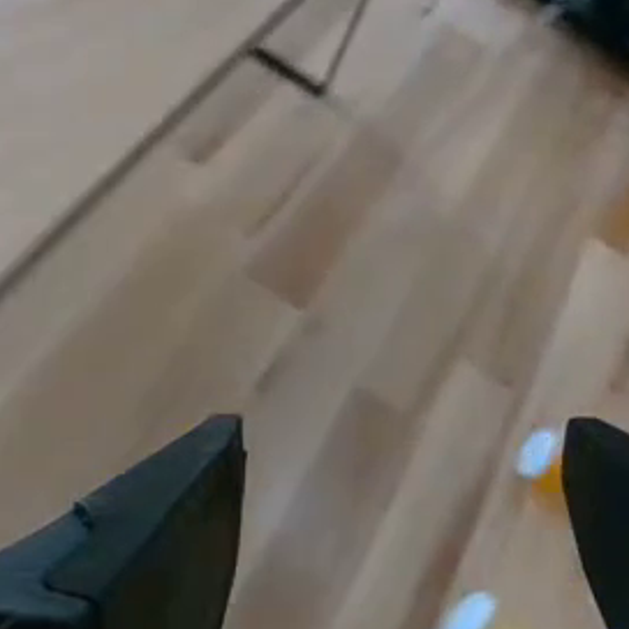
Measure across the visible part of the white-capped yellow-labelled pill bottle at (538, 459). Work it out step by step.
Physical span ≈ 3.2 cm
Endpoints: (538, 431), (538, 491)
Span in pixels = 491 − 431 = 60 px
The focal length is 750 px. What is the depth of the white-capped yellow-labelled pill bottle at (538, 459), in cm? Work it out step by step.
Depth = focal length × physical span ÷ span in pixels = 750 × 3.2 ÷ 60 = 40.0 cm
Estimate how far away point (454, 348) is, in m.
0.43
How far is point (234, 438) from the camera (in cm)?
9.8
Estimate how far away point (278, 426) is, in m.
0.37
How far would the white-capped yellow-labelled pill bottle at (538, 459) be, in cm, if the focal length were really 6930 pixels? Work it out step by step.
Depth = focal length × physical span ÷ span in pixels = 6930 × 3.2 ÷ 60 = 369.6 cm
